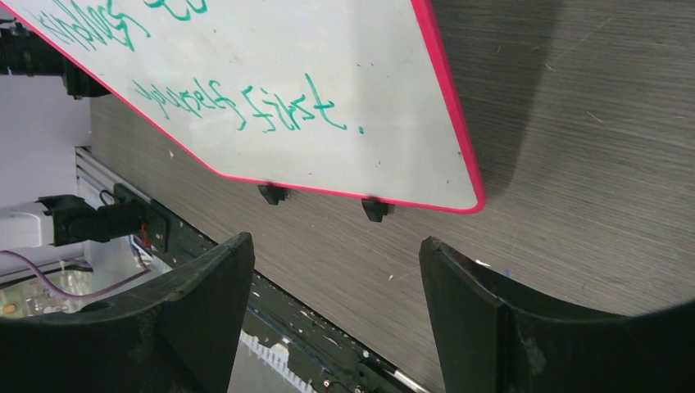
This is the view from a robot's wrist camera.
How far is the board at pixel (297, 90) from my fingertips?
[a] 5.9 cm [b] 1.4 cm [c] 12.2 cm [d] 2.9 cm
[c] 12.2 cm
